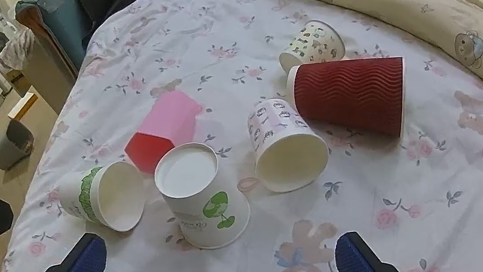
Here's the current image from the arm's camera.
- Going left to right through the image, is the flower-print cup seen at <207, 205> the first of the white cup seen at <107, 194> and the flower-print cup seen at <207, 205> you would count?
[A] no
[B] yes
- [A]
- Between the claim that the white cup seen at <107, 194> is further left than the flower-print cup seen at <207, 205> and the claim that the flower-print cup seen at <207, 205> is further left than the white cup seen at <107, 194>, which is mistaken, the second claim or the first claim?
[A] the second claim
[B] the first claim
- [A]
